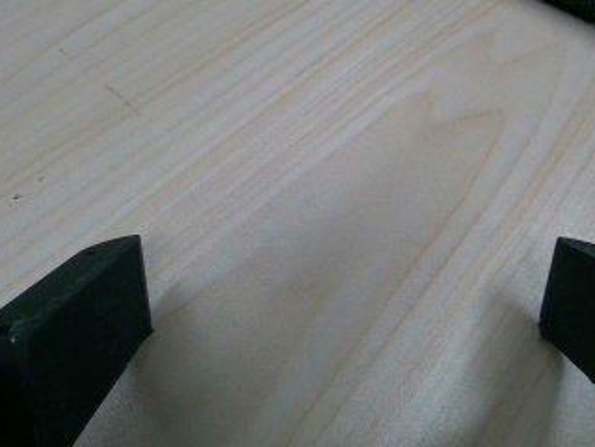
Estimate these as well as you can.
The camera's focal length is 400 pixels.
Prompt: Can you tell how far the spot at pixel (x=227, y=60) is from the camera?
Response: 5.4 in.

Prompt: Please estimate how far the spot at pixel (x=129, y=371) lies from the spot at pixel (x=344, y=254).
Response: 2.3 in.

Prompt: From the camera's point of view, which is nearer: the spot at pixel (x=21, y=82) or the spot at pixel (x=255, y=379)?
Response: The spot at pixel (x=255, y=379).

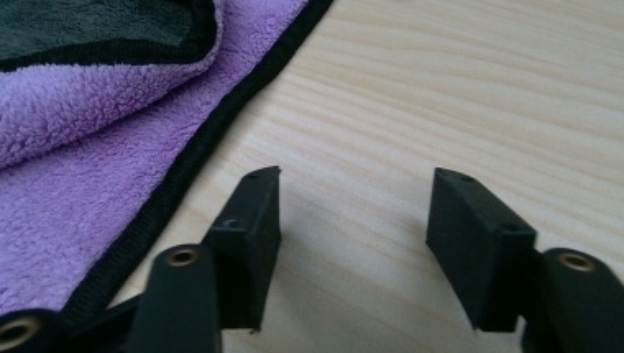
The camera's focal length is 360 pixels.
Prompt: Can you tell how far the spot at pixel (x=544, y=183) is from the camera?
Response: 4.6 in.

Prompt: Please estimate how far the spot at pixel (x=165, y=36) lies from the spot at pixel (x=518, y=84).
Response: 5.7 in.

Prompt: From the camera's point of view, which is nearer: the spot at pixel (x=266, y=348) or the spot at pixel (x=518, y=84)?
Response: The spot at pixel (x=266, y=348).

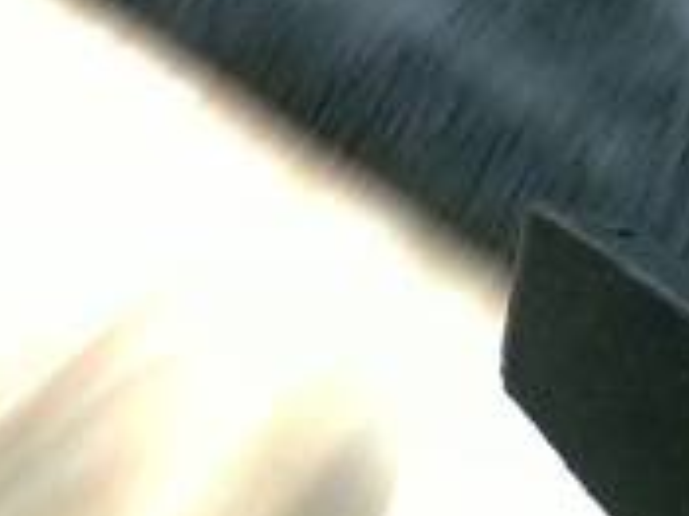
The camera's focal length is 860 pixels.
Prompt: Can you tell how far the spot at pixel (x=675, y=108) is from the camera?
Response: 6.4 in.

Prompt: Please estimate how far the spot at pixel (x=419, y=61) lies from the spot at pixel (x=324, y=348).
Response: 2.2 in.

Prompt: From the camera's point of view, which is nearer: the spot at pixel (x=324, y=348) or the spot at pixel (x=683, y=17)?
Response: The spot at pixel (x=324, y=348).

